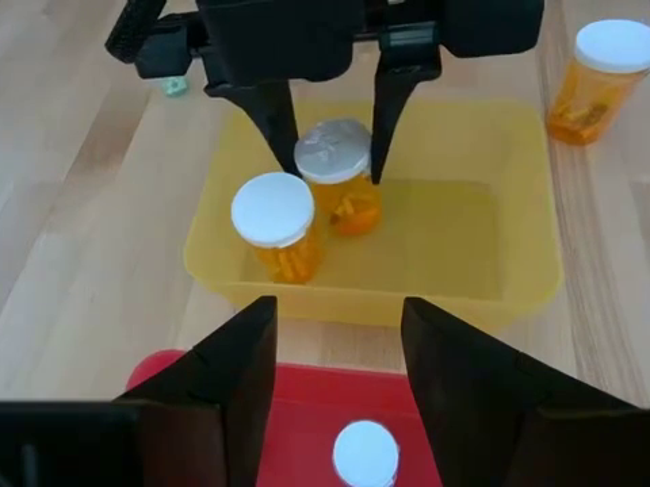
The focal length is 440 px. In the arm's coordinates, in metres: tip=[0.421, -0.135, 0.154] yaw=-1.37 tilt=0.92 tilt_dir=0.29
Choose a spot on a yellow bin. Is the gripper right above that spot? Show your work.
Yellow bin: pixel (512, 257)
Spot straight below the gripper: (352, 436)
Error right in the picture: about 0.103 m
Error up in the picture: about 0.096 m
Picture right, in the arm's axes = (cos(yaw), sin(yaw)) = (cos(-1.37), sin(-1.37)) = (0.199, -0.980)
Picture up, in the arm's axes = (-sin(yaw), cos(yaw)) = (0.980, 0.199)
Move = error right * picture right + error up * picture up = 0.103 * (0.199, -0.980) + 0.096 * (0.980, 0.199) = (0.115, -0.082) m
New position = tip + move = (0.421, -0.135) + (0.115, -0.082) = (0.536, -0.217) m
Distance to move = sqrt(0.115^2 + (-0.082)^2) = 0.141 m
Lined up (within 0.02 m)? 0.141 >= 0.02, so no
